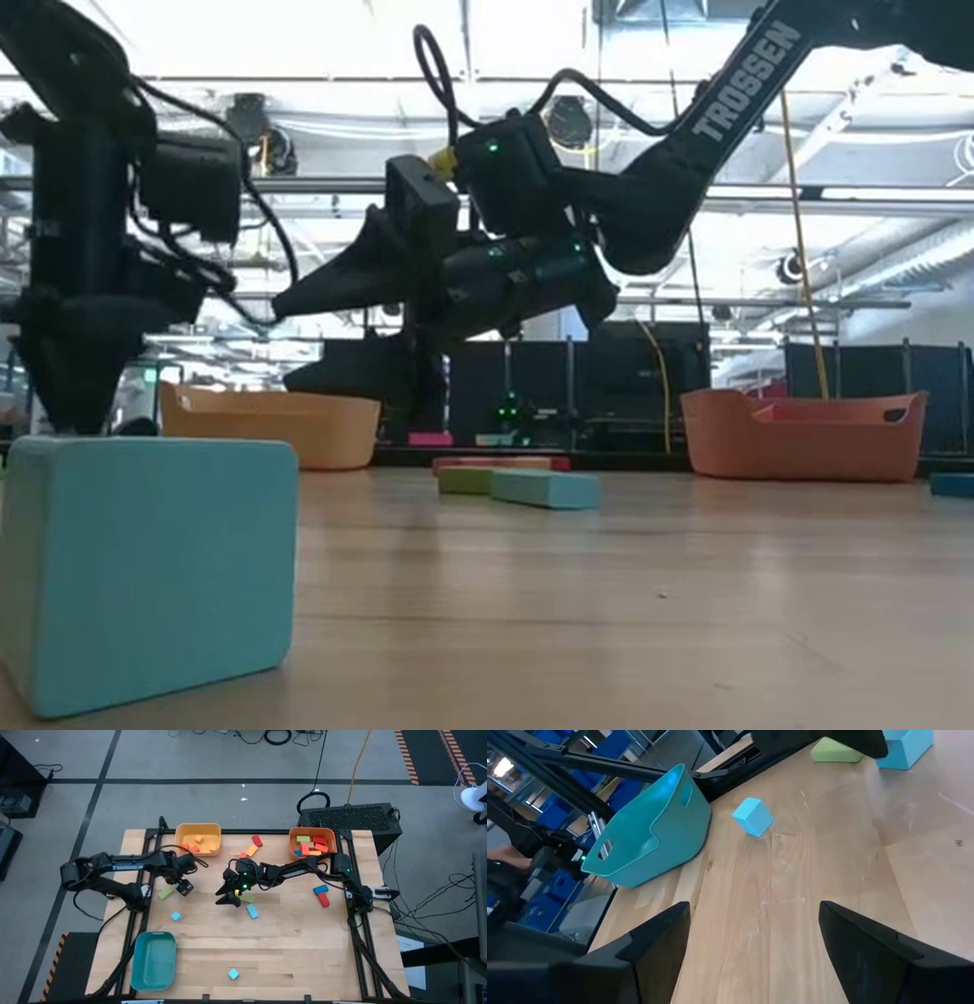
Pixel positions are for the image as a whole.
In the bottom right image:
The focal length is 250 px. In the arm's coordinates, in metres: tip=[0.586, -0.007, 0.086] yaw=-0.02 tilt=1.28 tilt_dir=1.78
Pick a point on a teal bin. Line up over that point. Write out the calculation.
Teal bin: pixel (651, 829)
Where the gripper would land: (827, 976)
Offset right in the image ≈ -0.126 m
Offset up in the image ≈ 0.178 m
Image right, in the arm's axes = (cos(yaw), sin(yaw)) = (cos(-0.02), sin(-0.02)) = (1.000, -0.020)
Image up, in the arm's axes = (-sin(yaw), cos(yaw)) = (0.020, 1.000)
Move = offset right · image right + offset up · image up = -0.126 · (1.000, -0.020) + 0.178 · (0.020, 1.000) = (-0.122, 0.181) m
New position = tip + move = (0.586, -0.007) + (-0.122, 0.181) = (0.464, 0.174) m
Length of the move = √((-0.122)² + 0.181²) = 0.218 m
Lined up already (within 0.02 m)? 0.218 ≥ 0.02, so no
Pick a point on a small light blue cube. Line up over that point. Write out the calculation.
Small light blue cube: pixel (753, 814)
Where the gripper would land: (827, 976)
Offset right in the image ≈ -0.018 m
Offset up in the image ≈ 0.166 m
Image right, in the arm's axes = (cos(yaw), sin(yaw)) = (cos(-0.02), sin(-0.02)) = (1.000, -0.020)
Image up, in the arm's axes = (-sin(yaw), cos(yaw)) = (0.020, 1.000)
Move = offset right · image right + offset up · image up = -0.018 · (1.000, -0.020) + 0.166 · (0.020, 1.000) = (-0.015, 0.166) m
New position = tip + move = (0.586, -0.007) + (-0.015, 0.166) = (0.571, 0.159) m
Length of the move = √((-0.015)² + 0.166²) = 0.167 m
Lined up already (within 0.02 m)? 0.167 ≥ 0.02, so no
